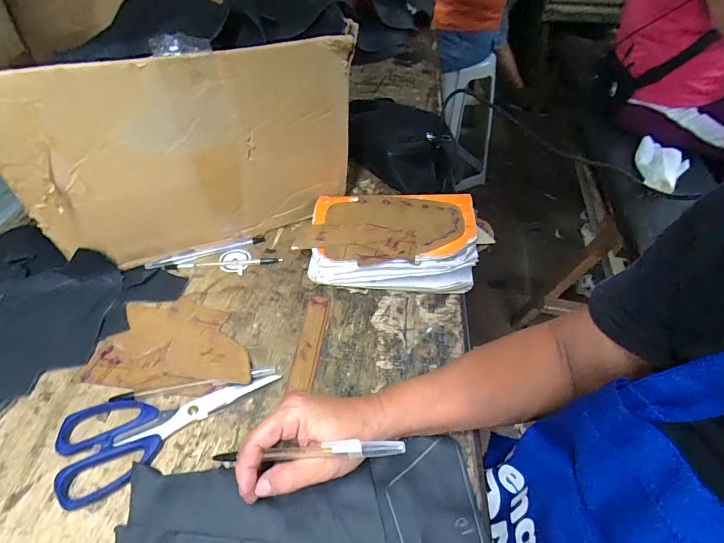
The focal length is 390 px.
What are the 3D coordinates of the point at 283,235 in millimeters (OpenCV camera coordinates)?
(-109, -50, 538)

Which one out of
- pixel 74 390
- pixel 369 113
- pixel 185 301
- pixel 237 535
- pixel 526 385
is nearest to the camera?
pixel 237 535

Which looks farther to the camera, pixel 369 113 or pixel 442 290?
pixel 369 113

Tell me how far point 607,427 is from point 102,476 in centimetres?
38.3

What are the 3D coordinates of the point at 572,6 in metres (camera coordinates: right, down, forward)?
(1.095, -1.378, 2.015)

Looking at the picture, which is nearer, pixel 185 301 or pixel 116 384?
pixel 116 384

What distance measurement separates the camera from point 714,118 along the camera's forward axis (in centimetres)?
103.8

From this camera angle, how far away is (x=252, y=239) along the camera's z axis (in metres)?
0.52

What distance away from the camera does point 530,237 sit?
1.66 meters

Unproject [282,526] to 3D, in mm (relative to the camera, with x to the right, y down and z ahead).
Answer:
(-61, 195, 297)

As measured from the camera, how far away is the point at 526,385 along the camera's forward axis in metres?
0.33

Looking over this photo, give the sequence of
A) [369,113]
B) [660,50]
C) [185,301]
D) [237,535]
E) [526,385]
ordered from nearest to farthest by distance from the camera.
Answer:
[237,535]
[526,385]
[185,301]
[369,113]
[660,50]

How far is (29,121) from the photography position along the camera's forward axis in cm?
32.0

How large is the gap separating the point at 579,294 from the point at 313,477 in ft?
4.60

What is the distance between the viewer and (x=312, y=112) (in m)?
0.44

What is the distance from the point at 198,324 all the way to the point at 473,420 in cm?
29.8

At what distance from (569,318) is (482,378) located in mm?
99

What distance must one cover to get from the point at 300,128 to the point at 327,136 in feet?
0.14

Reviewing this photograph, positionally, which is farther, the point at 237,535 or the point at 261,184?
the point at 261,184

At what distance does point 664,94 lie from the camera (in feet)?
3.39

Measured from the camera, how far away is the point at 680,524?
0.19 m

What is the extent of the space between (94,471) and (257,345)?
16.9cm

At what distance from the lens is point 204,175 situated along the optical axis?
42.1cm
